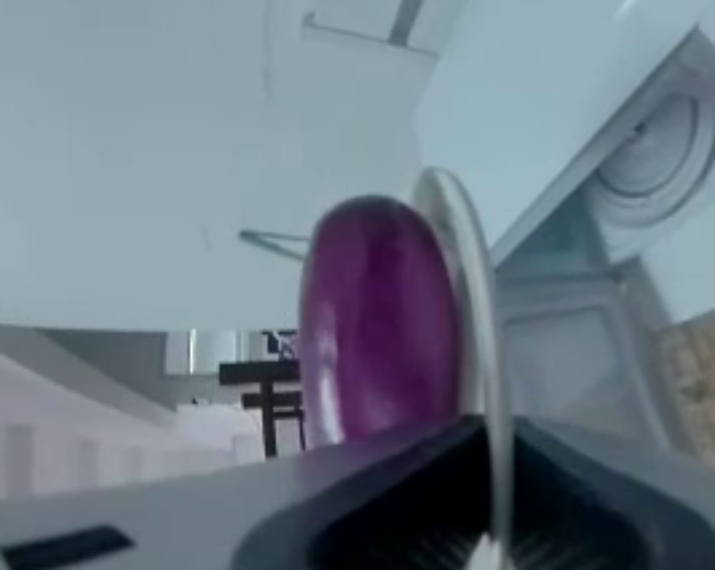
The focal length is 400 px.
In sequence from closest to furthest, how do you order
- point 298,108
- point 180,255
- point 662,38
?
point 662,38 < point 298,108 < point 180,255

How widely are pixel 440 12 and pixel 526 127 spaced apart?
26.9 cm

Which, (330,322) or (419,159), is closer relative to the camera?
(330,322)

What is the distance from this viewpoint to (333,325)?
0.118 metres

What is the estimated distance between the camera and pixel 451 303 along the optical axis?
0.114 metres

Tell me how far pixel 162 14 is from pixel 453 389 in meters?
0.577

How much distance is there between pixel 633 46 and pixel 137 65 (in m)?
0.624

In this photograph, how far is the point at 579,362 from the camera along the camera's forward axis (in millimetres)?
406

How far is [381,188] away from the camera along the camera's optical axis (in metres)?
0.824

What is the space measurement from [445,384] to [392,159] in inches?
26.48

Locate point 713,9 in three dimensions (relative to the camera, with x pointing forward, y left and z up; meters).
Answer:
(0.106, -0.152, 0.123)

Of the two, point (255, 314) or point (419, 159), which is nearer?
point (419, 159)

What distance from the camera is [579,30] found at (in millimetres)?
200

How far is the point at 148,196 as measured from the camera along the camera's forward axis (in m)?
0.826

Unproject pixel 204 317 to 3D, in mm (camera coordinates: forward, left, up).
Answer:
(1497, 538, -118)

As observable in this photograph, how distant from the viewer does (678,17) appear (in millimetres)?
126

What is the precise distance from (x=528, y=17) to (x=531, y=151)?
4.50 inches

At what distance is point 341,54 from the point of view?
1.686ft

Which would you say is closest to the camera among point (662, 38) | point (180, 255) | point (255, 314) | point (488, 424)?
point (488, 424)

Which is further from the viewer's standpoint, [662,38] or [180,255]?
[180,255]

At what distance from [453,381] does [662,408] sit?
17.48 inches

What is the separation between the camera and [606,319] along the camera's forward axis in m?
0.432

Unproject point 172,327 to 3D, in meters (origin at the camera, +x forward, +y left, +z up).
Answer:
(1.601, 0.701, -0.171)
